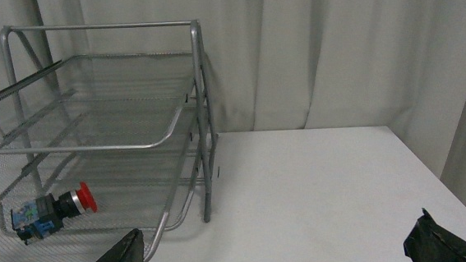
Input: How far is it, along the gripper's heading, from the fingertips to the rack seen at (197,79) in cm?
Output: 40.6 cm
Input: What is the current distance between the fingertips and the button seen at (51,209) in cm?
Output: 32.3 cm
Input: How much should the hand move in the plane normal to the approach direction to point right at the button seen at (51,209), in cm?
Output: 20.8 cm to the left and 15.3 cm down
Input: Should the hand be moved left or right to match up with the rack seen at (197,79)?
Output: Left
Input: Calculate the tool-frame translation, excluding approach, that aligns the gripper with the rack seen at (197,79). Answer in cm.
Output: 7.0 cm to the left and 7.5 cm down
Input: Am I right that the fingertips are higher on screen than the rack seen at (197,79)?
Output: No
